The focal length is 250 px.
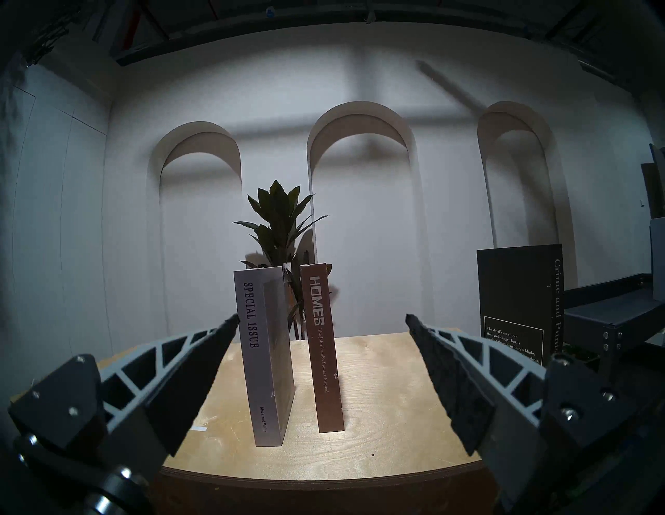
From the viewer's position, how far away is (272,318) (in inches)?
15.38

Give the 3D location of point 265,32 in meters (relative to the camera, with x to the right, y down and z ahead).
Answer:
(-0.502, -1.872, 1.832)

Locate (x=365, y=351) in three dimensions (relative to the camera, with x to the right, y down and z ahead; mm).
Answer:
(117, 279, 721)

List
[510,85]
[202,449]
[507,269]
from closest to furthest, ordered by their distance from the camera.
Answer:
[202,449], [507,269], [510,85]

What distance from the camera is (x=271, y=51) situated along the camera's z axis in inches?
71.85

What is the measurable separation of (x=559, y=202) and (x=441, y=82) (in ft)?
4.574

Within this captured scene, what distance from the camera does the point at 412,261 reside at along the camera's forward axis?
75.50 inches

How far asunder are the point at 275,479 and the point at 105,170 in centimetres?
255.2

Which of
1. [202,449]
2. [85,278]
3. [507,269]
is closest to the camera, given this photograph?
[202,449]

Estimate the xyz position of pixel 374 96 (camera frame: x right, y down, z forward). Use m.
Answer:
(0.369, -1.192, 1.786)

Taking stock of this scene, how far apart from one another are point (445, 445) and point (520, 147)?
99.25 inches

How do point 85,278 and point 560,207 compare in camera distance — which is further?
point 560,207

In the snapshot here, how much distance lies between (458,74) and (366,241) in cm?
153.8

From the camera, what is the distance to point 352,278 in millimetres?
1940

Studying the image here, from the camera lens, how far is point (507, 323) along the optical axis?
0.447 m

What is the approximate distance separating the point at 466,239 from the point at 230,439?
6.006 ft

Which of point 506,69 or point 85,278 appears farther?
point 506,69

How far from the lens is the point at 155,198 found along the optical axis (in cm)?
193.7

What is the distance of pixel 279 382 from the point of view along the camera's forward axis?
0.391 metres

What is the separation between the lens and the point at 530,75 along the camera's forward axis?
175.1cm

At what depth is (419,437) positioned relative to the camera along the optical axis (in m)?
0.338

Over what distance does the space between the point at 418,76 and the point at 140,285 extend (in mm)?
2687

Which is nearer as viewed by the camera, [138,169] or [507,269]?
[507,269]
